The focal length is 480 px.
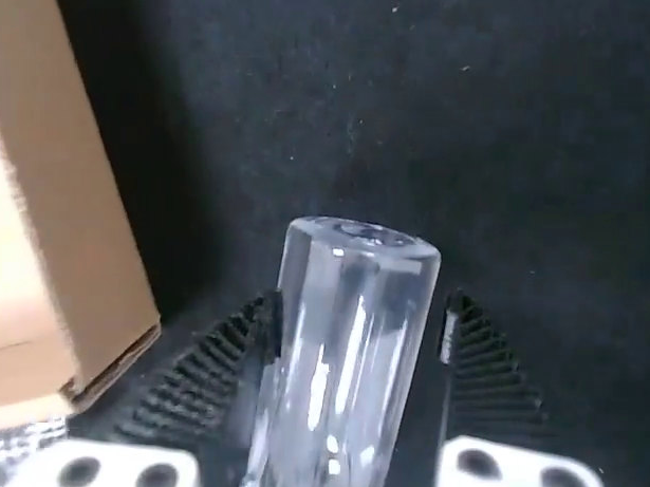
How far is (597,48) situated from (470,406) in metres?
0.11

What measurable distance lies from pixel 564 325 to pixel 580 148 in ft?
0.18

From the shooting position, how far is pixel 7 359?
0.16 meters

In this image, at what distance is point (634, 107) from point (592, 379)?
0.08 metres

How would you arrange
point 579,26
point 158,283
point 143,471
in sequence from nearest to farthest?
point 143,471
point 579,26
point 158,283

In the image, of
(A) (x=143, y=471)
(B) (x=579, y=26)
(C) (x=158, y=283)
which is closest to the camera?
(A) (x=143, y=471)

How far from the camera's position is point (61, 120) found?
0.450ft

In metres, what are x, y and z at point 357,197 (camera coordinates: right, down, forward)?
(0.010, -0.015, 0.152)

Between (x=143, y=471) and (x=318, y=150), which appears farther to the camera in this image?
(x=318, y=150)

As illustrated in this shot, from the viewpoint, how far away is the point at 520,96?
0.462ft

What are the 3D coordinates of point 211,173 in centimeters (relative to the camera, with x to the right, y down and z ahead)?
(-3.7, -2.3, 15.5)

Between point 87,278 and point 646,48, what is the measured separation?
167 millimetres

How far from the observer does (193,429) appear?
0.09 metres

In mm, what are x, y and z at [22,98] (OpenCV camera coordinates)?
(-78, -37, 122)

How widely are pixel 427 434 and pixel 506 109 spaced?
0.356ft

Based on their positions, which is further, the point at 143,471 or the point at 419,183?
the point at 419,183

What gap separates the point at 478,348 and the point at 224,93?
105mm

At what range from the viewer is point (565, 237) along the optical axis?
147 mm

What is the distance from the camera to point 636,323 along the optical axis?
0.493 ft

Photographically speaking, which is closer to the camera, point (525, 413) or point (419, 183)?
point (525, 413)

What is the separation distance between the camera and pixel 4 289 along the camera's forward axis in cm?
17.2

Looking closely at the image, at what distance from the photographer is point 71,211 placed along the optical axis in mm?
130

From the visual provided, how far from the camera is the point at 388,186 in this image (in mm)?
150
